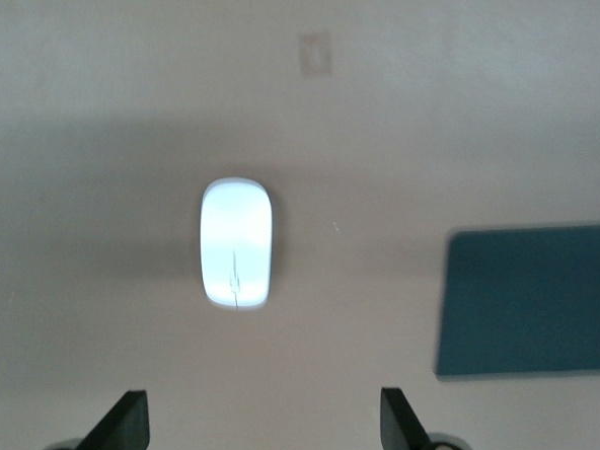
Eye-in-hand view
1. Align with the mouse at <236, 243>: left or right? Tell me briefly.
Left, no doubt.
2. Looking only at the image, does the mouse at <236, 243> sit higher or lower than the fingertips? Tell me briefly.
In the image, the mouse at <236, 243> appears higher than the fingertips.
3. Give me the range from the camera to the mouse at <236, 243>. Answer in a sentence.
I'd say 12.9 inches.
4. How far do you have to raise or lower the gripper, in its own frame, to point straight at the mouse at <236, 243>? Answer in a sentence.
Shift 2.0 inches up to line up.
